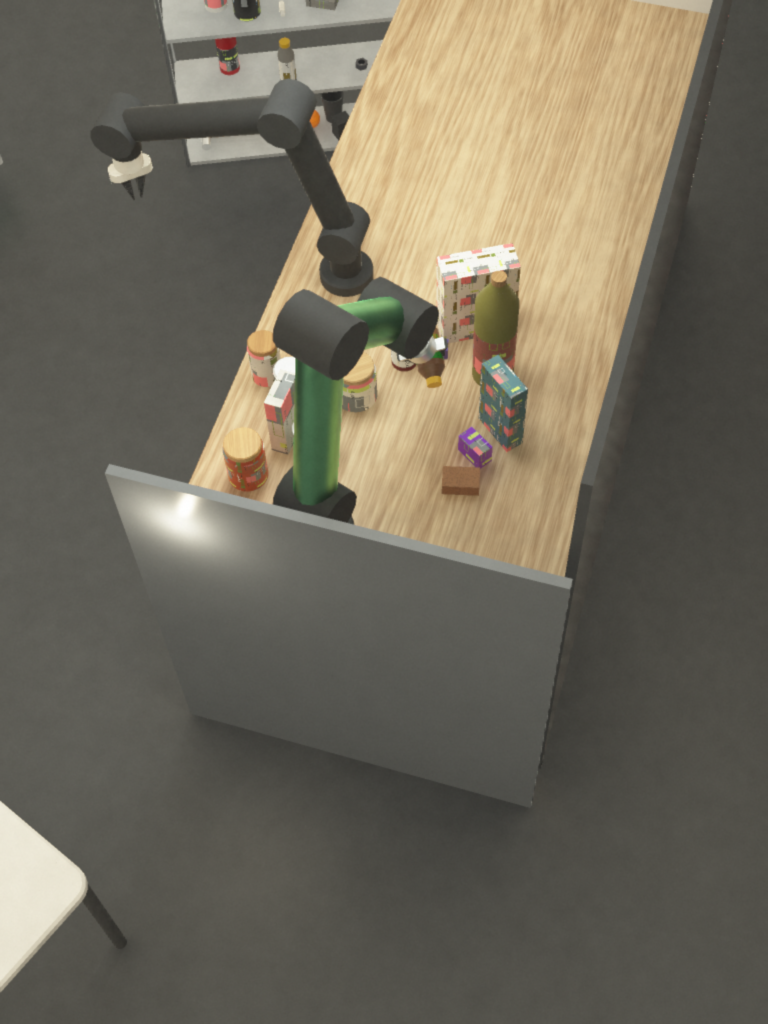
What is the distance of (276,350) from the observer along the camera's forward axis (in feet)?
9.658

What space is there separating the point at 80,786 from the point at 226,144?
2033 mm

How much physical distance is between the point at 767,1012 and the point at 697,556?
109.2cm

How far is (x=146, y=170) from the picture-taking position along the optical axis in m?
3.072

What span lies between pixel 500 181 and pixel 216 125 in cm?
76.6

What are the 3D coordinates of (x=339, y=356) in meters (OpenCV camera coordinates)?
(-0.072, -0.253, 2.322)

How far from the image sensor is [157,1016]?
3011mm

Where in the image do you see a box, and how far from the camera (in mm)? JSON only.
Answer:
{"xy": [281, 412], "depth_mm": 2803}

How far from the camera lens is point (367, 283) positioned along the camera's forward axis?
313.4 cm

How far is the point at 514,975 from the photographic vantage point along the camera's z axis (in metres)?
3.036

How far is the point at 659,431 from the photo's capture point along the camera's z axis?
3.745 metres

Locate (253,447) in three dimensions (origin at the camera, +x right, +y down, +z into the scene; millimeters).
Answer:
(-256, -126, 2798)

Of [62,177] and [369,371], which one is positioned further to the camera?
[62,177]

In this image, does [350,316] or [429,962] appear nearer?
[350,316]

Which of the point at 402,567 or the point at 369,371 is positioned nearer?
the point at 402,567

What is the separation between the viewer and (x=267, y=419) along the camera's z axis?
284.3cm

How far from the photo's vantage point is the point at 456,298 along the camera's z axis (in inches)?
115.99

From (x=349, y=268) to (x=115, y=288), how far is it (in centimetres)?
117.5
